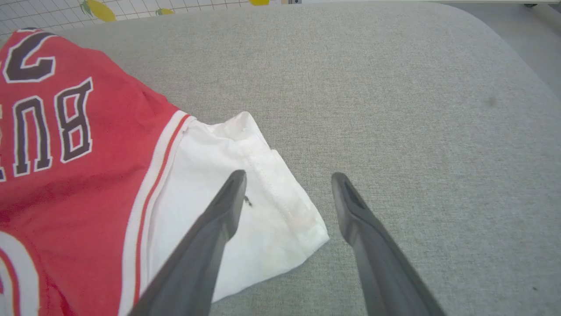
Question: From the camera, how far is the surface at x=286, y=157? Use millimeters.
Answer: 168

Question: From where this photo was taken, how far away is the surface at x=287, y=57? Use millimeters.
Answer: 235

Question: Quick sanity check: the surface at x=514, y=258 more than 99 mm out from the camera? Yes or no?
Answer: yes

